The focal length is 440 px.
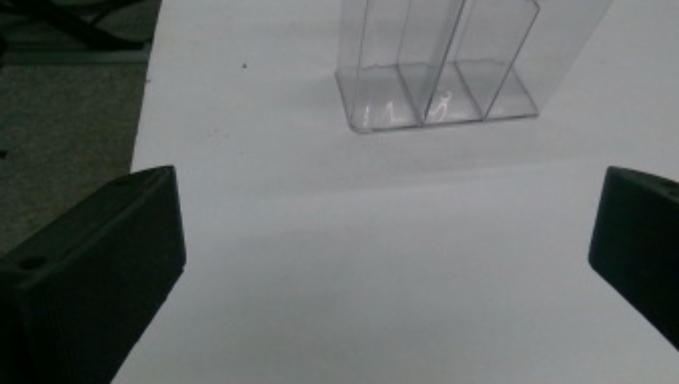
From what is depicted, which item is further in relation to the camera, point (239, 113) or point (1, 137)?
point (1, 137)

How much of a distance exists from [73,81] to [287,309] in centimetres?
120.7

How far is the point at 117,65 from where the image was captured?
46.78 inches

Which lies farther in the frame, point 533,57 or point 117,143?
point 117,143

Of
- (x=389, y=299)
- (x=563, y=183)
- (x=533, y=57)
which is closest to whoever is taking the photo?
(x=389, y=299)

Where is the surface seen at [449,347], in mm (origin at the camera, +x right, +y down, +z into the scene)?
(49, 69, 192)

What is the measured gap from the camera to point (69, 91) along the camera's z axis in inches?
44.20

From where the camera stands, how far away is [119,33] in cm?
124.5

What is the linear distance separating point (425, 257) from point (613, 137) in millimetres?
161

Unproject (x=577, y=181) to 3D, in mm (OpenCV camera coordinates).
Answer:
(141, -6, 250)

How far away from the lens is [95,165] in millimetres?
1003

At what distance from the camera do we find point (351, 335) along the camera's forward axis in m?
0.19

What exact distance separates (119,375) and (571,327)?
19.8cm

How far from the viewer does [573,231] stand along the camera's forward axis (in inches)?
9.07

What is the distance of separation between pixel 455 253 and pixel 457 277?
0.01 m

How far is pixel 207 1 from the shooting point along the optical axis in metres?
0.32

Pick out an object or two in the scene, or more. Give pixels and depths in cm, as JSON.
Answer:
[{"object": "organizer", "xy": [465, 37], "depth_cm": 20.5}]

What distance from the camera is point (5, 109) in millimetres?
1082
